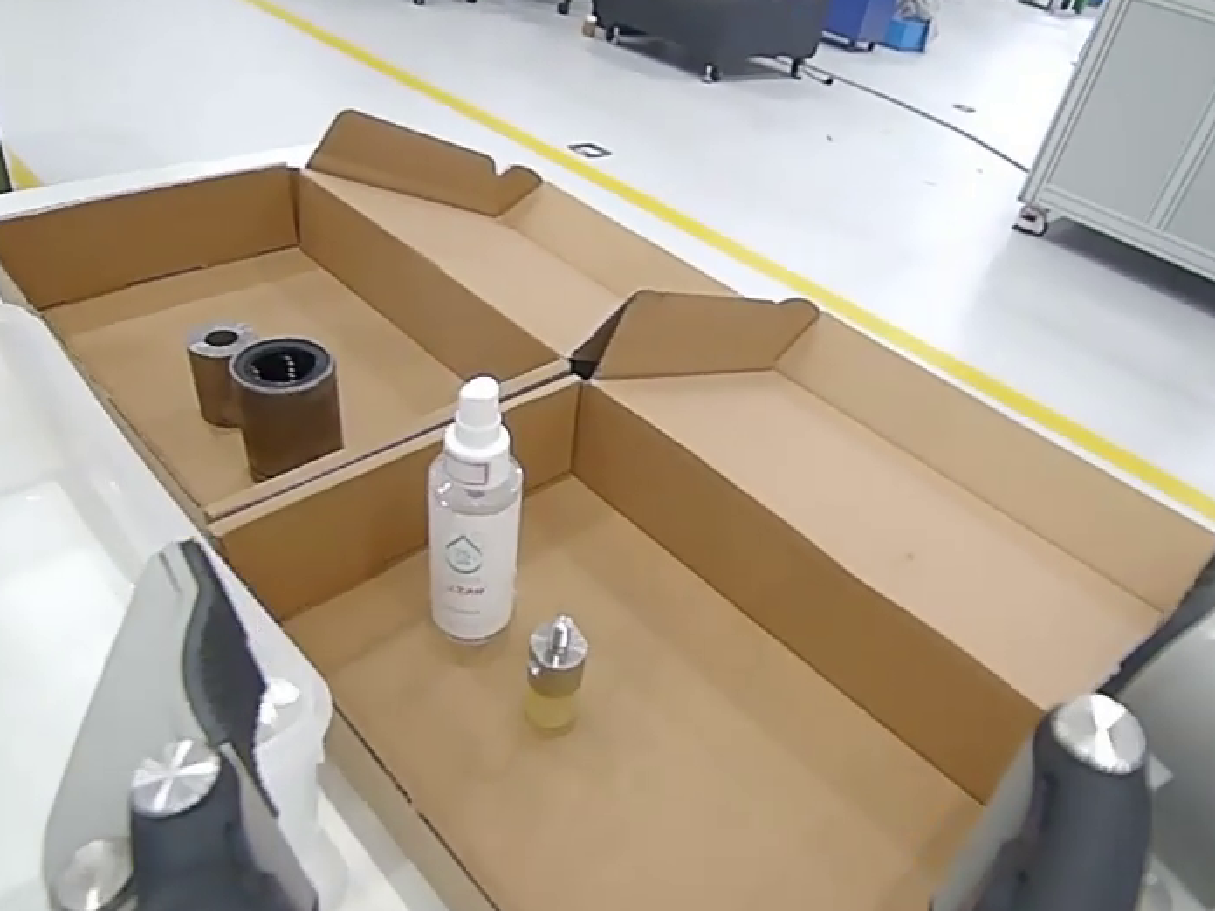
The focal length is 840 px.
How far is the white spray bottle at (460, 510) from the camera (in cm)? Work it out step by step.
True size ≈ 3.8 cm
Endpoints: (428, 510), (521, 510)
Size in pixels = 521 - 428 = 93 px
Distance = focal length · true size / size in pixels = 840 · 3.8 / 93 = 34.3 cm
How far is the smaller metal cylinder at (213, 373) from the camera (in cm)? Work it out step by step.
True size ≈ 5.6 cm
Endpoints: (209, 422), (218, 325)
Size in pixels = √((218 - 209)² + (422 - 325)²) = 97 px
Distance = focal length · true size / size in pixels = 840 · 5.6 / 97 = 48.5 cm
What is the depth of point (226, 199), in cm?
58.9
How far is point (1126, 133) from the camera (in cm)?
237.1
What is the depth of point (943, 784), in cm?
39.0
